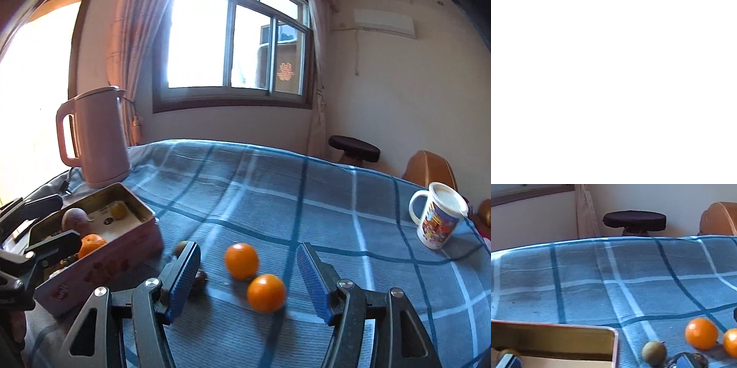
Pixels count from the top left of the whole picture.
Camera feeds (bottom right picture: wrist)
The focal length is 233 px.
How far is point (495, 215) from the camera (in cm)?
129.9
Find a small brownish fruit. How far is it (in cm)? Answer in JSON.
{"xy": [654, 352], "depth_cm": 22.5}
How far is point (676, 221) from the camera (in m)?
2.324
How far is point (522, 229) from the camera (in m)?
1.587
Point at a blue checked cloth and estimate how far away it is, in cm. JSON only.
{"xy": [604, 278], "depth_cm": 38.9}
